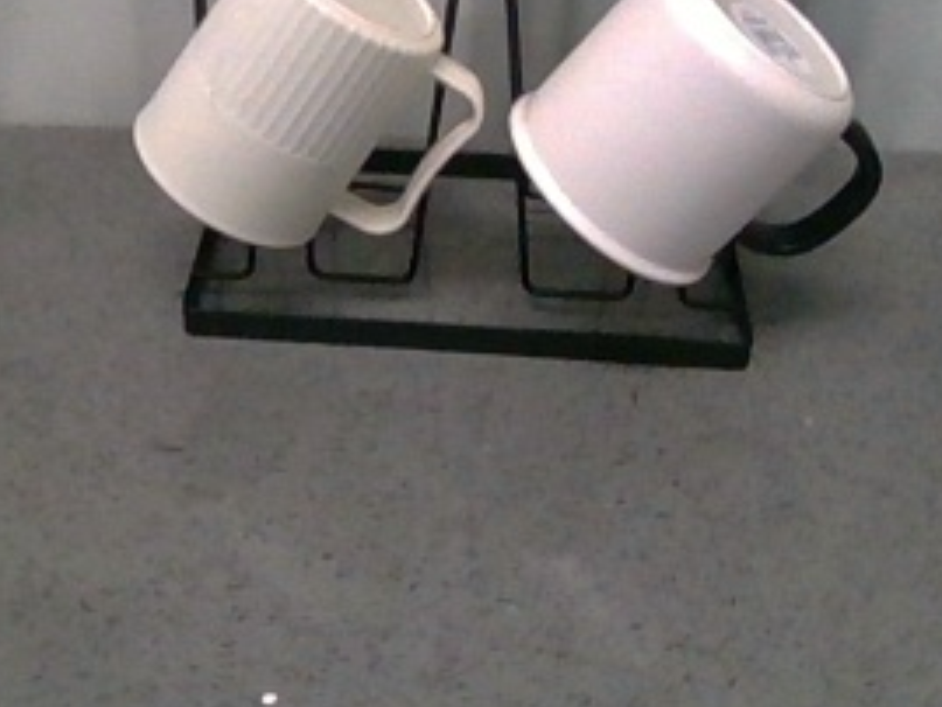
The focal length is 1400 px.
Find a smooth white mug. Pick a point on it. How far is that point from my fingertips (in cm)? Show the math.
Where the fingertips would meet: pixel (461, 463), depth ≈ 10.0 cm
Smooth white mug: pixel (705, 89), depth ≈ 45.4 cm
Forward = object depth - fingertip depth = 45.4 - 10.0 = 35.4 cm
Right of the fingertips ≈ 10.7 cm
Down from the fingertips ≈ -4.2 cm
Distance = sqrt(forward^2 + right^2 + down^2) = sqrt(35.4^2 + 10.7^2 + (-4.2)^2) = 37.2 cm
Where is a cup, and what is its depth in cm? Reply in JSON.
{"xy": [316, 47], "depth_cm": 47.1}
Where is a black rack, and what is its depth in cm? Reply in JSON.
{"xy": [516, 288], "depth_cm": 57.9}
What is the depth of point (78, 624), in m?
0.434
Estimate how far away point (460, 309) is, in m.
0.567
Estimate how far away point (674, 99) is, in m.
0.460
